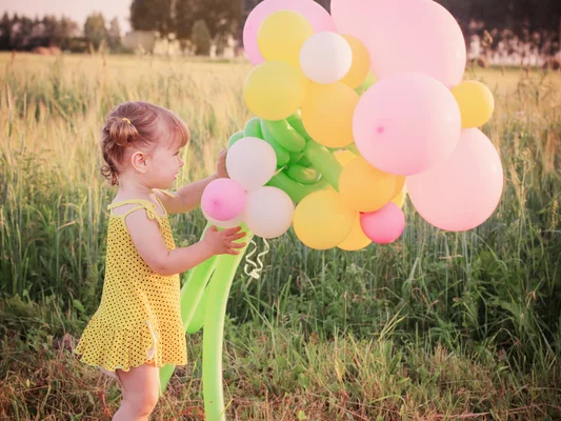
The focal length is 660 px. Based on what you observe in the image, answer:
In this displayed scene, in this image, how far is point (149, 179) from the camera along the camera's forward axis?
186 cm

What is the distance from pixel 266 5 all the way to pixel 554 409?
176 cm

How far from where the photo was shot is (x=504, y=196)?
137 inches

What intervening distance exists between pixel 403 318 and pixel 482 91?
158cm

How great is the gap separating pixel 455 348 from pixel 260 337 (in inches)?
33.4

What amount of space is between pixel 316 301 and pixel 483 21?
6.24 meters

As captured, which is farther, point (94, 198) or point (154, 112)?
point (94, 198)

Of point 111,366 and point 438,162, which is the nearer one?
point 438,162

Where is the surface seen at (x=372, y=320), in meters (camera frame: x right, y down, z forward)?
(0.41, 0.49, 2.91)

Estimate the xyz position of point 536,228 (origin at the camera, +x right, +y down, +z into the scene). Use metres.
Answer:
(1.22, 0.09, 3.14)

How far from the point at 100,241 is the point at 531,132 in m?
2.47

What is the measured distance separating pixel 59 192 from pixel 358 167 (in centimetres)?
251

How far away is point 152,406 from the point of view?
1892 millimetres

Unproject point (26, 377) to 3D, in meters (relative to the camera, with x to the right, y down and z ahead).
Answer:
(-1.00, 0.66, 2.58)

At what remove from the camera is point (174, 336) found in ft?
6.34

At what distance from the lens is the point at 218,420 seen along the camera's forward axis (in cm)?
203

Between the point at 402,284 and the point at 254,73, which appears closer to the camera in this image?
the point at 254,73

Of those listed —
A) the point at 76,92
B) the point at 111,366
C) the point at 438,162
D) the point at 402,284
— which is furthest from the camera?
the point at 76,92

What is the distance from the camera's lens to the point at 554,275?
2843 millimetres

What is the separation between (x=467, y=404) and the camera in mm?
2428

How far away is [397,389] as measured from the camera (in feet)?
7.95

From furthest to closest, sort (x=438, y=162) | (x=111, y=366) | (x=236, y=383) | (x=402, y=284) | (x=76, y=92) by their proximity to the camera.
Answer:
1. (x=76, y=92)
2. (x=402, y=284)
3. (x=236, y=383)
4. (x=111, y=366)
5. (x=438, y=162)

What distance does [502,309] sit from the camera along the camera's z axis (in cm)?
296
